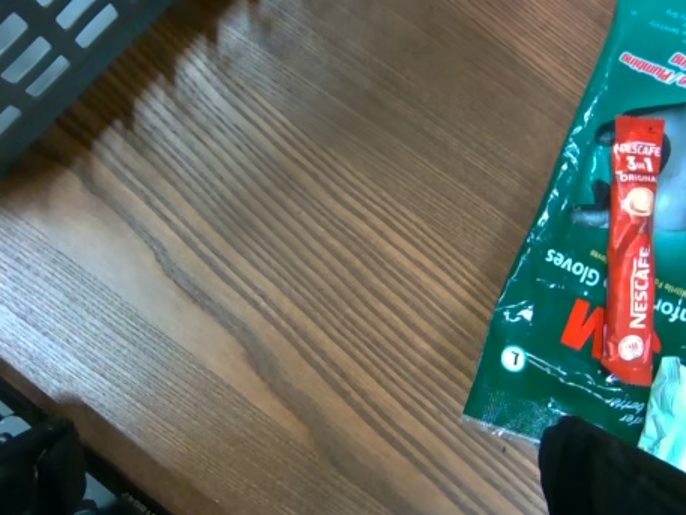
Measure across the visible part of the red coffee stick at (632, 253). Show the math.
True size ~ 15.3 cm
Opposite edges: (626, 381), (639, 119)
Size in the image = sqrt((639 - 626)**2 + (381 - 119)**2) = 262 px
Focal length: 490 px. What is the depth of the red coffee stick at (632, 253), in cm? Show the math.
Distance = focal length * true size / size in the image = 490 * 15.3 / 262 = 28.6 cm
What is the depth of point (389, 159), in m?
0.30
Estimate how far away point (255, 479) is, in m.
0.29
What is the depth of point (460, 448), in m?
0.30
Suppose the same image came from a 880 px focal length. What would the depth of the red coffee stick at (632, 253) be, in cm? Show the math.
Distance = focal length * true size / size in the image = 880 * 15.3 / 262 = 51.4 cm
